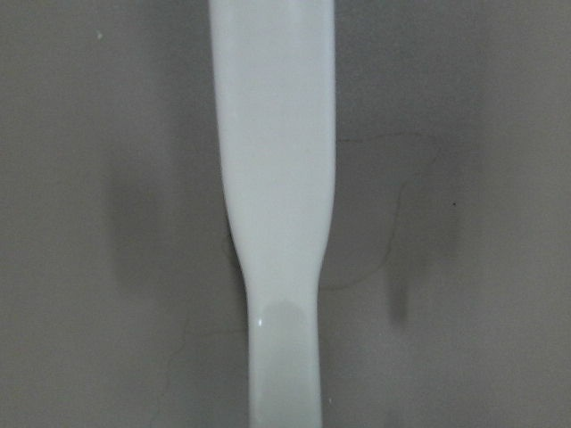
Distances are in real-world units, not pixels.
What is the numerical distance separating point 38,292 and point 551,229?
24.4cm

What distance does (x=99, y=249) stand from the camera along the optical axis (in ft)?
0.635

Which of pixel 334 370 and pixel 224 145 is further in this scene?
pixel 334 370

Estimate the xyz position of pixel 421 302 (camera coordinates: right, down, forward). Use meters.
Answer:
(0.065, 0.043, 0.198)

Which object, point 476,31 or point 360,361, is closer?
point 476,31

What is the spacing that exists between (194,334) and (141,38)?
138mm

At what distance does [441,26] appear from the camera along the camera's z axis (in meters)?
0.178

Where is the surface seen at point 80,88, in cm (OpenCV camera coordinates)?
(-9.1, -5.5, 18.2)

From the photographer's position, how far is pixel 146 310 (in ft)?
0.650

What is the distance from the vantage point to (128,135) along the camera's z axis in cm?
18.6

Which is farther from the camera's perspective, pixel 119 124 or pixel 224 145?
pixel 119 124

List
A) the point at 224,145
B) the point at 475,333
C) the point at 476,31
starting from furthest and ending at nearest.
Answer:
the point at 475,333
the point at 476,31
the point at 224,145

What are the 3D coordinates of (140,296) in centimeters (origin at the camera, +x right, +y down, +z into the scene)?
(-7.0, 4.0, 19.7)

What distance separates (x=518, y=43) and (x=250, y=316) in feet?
0.535

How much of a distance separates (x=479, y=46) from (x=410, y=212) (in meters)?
0.078

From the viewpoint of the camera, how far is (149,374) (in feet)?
0.667

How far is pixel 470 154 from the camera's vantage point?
187 millimetres

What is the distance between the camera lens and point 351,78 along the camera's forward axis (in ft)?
0.597

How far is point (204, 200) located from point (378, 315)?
99mm

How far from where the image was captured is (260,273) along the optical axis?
14.3 cm

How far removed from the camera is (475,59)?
0.593ft

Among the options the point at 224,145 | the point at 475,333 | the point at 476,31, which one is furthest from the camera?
the point at 475,333

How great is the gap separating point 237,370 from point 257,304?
74 mm
